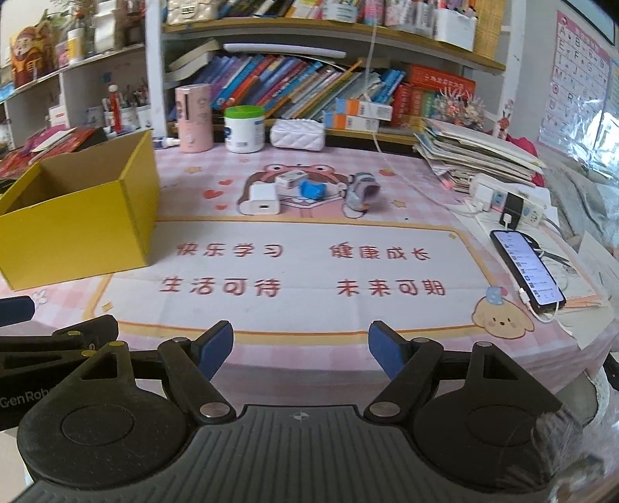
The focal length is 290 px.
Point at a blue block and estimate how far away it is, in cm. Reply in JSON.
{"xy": [312, 191], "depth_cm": 47.1}
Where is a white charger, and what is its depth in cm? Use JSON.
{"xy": [261, 203], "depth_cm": 42.4}
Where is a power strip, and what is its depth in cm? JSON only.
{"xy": [532, 212], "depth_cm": 44.0}
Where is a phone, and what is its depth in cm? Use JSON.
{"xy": [526, 271], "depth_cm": 33.1}
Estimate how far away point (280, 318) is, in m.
0.289
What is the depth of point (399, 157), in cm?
69.7
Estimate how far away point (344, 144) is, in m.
0.726
